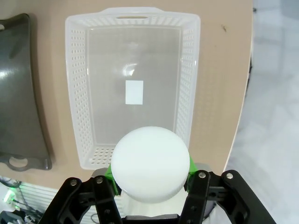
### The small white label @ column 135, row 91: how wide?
around 36 millimeters

